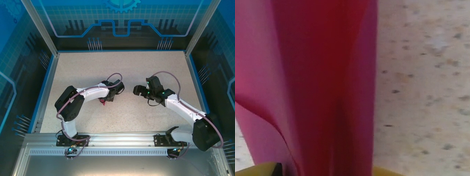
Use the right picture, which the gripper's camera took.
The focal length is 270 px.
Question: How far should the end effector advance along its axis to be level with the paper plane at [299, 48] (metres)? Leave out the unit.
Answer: 0.039

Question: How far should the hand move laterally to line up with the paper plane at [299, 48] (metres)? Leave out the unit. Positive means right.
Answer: -0.008

